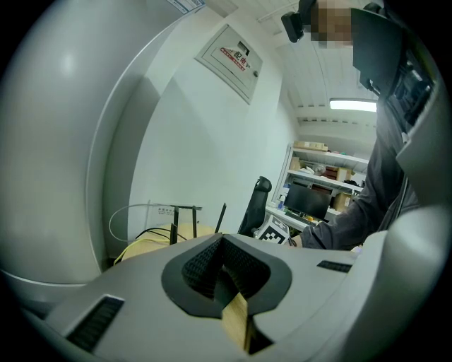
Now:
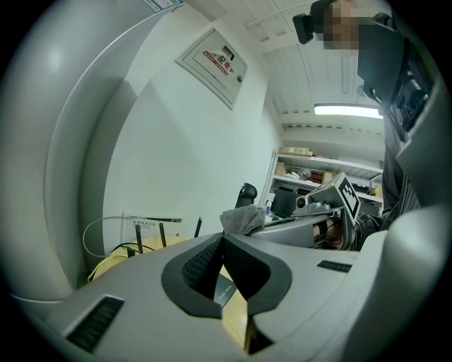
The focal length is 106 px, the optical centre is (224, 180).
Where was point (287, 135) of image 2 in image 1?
[303, 129]
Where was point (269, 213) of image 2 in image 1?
[282, 208]
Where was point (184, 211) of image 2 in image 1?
[205, 200]
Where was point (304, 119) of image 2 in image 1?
[320, 113]
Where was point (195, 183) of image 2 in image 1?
[216, 174]
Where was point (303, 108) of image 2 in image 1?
[318, 102]
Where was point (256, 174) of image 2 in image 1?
[271, 166]
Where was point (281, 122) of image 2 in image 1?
[296, 116]
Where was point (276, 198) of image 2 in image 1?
[290, 193]
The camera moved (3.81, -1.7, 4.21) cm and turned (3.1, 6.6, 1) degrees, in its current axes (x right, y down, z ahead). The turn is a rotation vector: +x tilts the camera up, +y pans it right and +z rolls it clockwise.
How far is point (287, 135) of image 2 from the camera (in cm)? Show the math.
Match in image 1: (303, 129)
Lens distortion: too large to triangulate
Depth by eye ≈ 230.3 cm
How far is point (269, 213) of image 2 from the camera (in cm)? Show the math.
Match in image 1: (282, 208)
Lens distortion: too large to triangulate
Depth by eye ≈ 155.3 cm
